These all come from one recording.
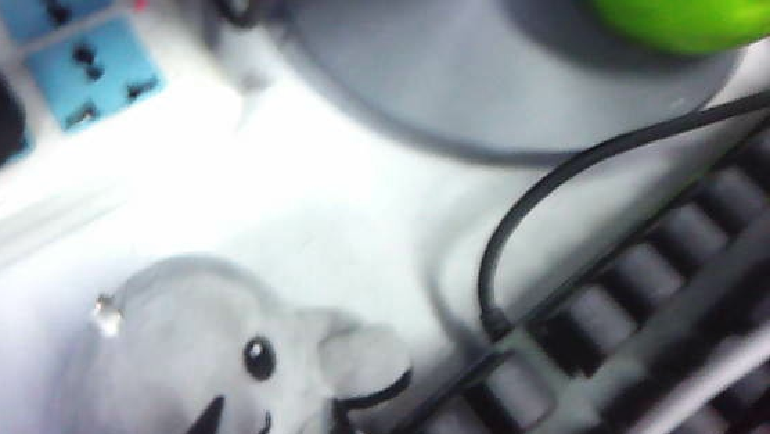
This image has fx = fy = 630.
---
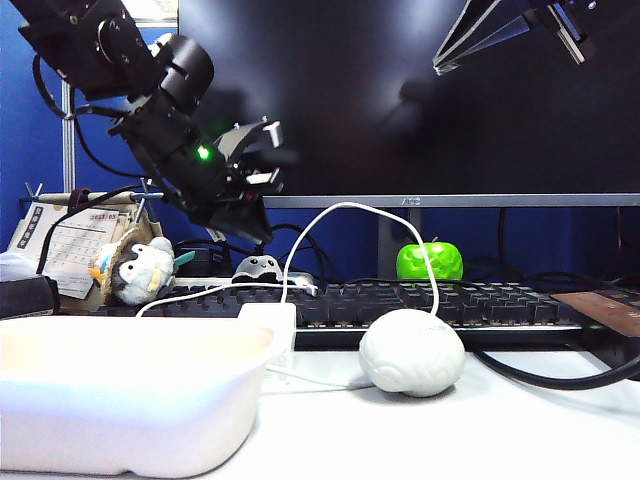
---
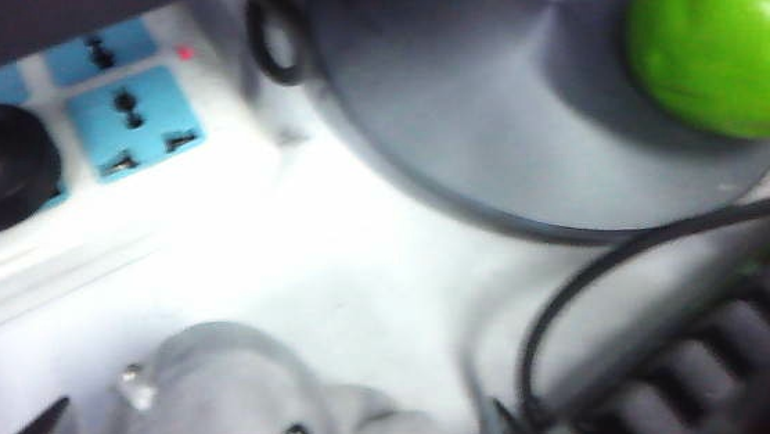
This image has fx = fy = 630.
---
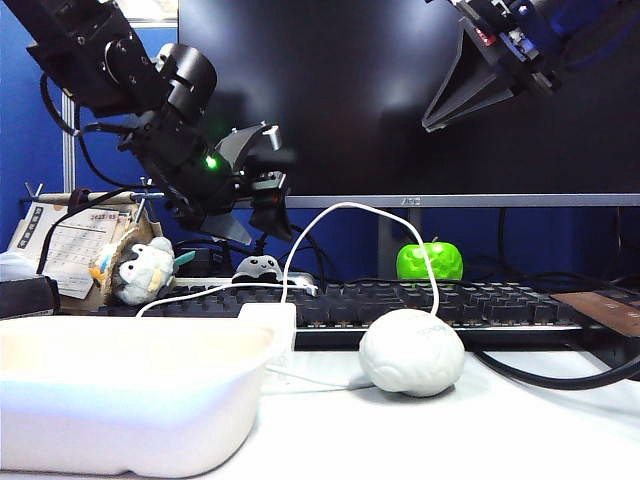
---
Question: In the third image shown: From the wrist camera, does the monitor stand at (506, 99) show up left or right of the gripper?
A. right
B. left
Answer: A. right

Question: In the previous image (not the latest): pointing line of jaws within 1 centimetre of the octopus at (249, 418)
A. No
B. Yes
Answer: A. No

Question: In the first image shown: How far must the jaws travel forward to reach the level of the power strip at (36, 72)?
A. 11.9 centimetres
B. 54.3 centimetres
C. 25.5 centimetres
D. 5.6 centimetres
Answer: A. 11.9 centimetres

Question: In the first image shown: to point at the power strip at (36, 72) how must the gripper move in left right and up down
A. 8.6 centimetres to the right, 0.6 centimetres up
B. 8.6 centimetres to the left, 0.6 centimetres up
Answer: B. 8.6 centimetres to the left, 0.6 centimetres up

